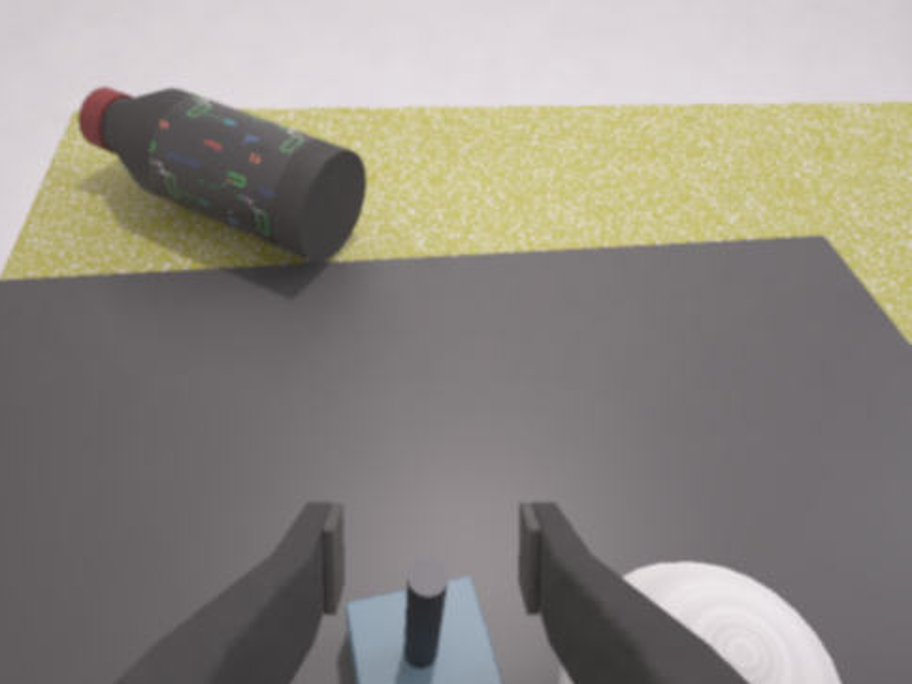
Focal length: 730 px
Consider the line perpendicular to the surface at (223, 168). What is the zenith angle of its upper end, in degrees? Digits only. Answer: 51
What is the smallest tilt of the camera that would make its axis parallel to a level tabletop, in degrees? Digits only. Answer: 47
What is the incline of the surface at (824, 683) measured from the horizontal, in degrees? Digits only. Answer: 38
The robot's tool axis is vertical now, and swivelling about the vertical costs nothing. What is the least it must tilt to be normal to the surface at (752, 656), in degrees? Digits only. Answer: 6
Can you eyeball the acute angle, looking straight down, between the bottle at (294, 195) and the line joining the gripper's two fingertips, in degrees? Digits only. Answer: 29
